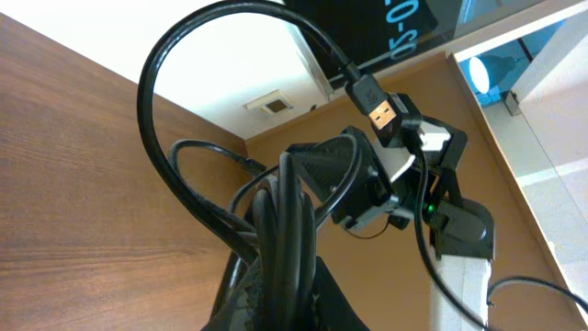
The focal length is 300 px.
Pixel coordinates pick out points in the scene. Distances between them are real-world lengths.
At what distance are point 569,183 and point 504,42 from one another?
3.891 ft

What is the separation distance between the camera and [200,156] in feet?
2.835

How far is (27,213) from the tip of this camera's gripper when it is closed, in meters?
0.496

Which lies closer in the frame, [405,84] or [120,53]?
[120,53]

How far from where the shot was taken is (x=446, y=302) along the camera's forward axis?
34.4 centimetres

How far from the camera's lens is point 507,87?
72.63 inches

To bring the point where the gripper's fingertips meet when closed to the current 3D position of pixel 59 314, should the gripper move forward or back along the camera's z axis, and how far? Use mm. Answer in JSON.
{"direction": "forward", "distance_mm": 315}

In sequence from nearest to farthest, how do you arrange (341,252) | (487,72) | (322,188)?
(322,188) → (341,252) → (487,72)

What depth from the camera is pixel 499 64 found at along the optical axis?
2.914 m

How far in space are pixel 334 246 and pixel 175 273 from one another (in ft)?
1.752

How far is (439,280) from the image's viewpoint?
34.2cm

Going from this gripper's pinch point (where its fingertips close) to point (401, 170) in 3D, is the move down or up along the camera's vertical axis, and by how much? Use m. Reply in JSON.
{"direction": "up", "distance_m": 0.029}

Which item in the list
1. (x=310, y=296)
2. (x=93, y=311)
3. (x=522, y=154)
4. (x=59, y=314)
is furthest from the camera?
(x=522, y=154)

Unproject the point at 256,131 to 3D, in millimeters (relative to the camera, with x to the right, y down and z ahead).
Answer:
(-146, -135, 1155)

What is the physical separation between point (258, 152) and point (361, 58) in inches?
20.23

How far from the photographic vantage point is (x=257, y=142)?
119.4cm

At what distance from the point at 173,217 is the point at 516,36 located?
1.185 meters

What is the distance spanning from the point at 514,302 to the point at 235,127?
98.0cm

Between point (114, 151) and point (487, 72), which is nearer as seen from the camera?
point (114, 151)

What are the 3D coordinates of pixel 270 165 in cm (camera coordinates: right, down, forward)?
(-9.3, -0.4, 115.9)

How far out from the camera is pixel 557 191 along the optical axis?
1.676 metres

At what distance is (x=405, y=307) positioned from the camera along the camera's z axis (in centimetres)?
88.4

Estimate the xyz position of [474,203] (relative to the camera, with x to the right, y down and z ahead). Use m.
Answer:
(0.203, 0.042, 0.334)

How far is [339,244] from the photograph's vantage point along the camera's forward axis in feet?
3.254

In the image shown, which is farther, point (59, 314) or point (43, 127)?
point (43, 127)

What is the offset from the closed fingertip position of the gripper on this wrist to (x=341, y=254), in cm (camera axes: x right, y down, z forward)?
(15.5, 25.7, 88.9)

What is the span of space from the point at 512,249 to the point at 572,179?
1.312m
